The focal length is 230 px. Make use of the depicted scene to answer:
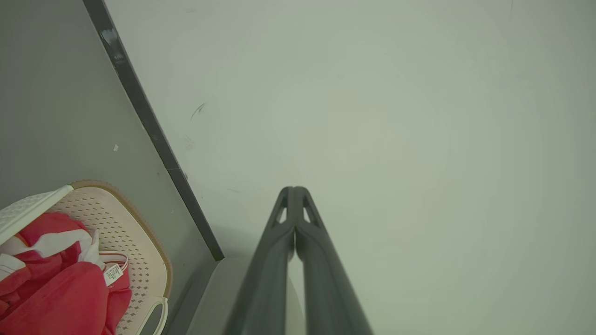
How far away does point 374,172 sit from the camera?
0.595 meters

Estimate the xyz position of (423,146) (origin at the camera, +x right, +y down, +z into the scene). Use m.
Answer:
(0.302, -0.038, 0.540)

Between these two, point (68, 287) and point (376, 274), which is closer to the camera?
point (68, 287)

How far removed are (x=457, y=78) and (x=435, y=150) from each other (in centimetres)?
16.8

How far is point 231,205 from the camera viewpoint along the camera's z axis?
2.377 feet

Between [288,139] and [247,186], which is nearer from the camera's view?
[288,139]

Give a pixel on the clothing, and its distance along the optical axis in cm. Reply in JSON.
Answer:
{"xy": [56, 284], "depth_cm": 29.6}

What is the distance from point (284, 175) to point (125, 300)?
428 millimetres

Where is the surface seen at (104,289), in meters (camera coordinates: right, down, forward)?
(-0.311, 0.205, 0.349)

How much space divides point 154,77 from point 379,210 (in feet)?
2.252

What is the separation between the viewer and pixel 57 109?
0.397m

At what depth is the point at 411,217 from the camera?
654 mm

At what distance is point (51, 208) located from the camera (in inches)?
13.96

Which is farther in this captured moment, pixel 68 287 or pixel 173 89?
pixel 173 89

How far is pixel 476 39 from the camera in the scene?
1.357ft

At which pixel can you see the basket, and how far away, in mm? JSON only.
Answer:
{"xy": [139, 242], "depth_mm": 414}

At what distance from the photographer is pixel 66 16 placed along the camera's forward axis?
418mm

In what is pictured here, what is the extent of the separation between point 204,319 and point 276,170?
1.337 ft

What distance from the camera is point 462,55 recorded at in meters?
0.432
